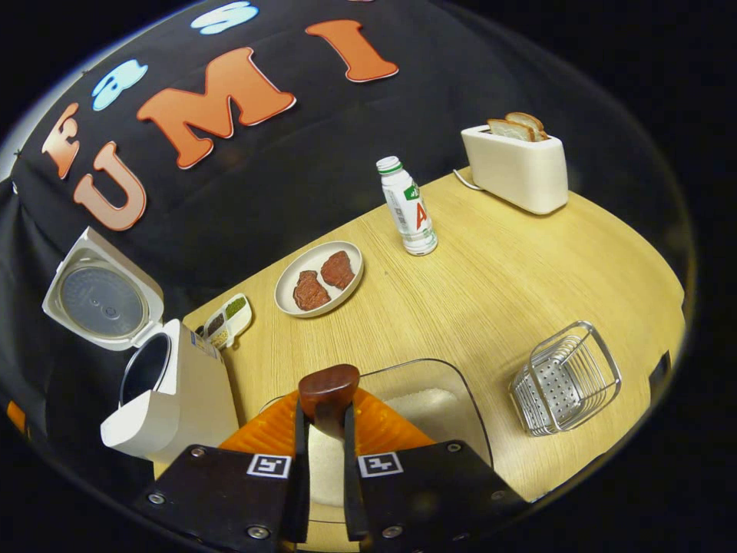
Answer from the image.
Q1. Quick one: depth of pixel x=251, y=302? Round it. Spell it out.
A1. fifty-six centimetres

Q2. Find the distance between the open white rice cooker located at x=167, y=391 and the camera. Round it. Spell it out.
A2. twenty centimetres

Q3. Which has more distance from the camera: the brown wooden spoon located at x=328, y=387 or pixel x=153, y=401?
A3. pixel x=153, y=401

